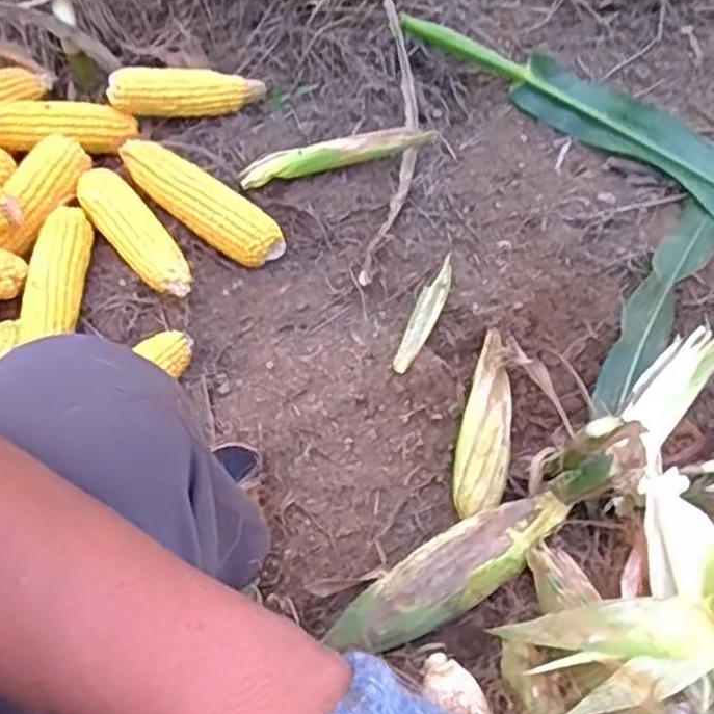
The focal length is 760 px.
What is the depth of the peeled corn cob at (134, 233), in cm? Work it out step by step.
Opposite edges: (84, 173), (188, 294)
True span ~ 17.9 cm
Span in the image = sqrt((188 - 84)**2 + (294 - 173)**2) = 160 px
Distance from the camera = focal length * true span / span in the image = 760 * 17.9 / 160 = 85.0 cm
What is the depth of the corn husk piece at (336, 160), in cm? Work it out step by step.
Opposite edges: (238, 177), (434, 131)
True span ~ 23.4 cm
Span in the image = sqrt((434 - 238)**2 + (177 - 131)**2) = 201 px
Distance from the camera = focal length * true span / span in the image = 760 * 23.4 / 201 = 88.5 cm
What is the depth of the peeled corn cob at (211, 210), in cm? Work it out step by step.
Opposite edges: (120, 146), (280, 256)
True span ~ 22.2 cm
Span in the image = sqrt((280 - 120)**2 + (256 - 146)**2) = 194 px
Distance from the camera = focal length * true span / span in the image = 760 * 22.2 / 194 = 87.0 cm
